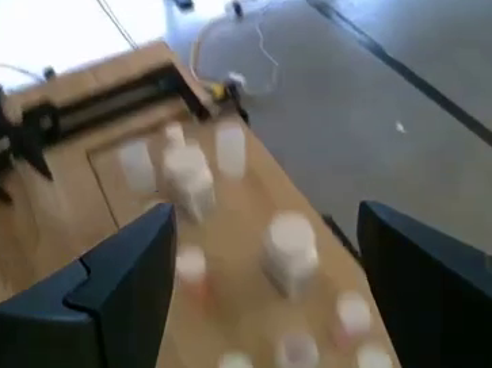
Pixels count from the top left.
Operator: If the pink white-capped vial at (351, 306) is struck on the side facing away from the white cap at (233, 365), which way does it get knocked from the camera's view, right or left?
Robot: Left.
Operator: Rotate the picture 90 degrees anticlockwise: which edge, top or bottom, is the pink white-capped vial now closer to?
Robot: Top.
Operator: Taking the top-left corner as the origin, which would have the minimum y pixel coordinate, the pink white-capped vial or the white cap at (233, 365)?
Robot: The pink white-capped vial.
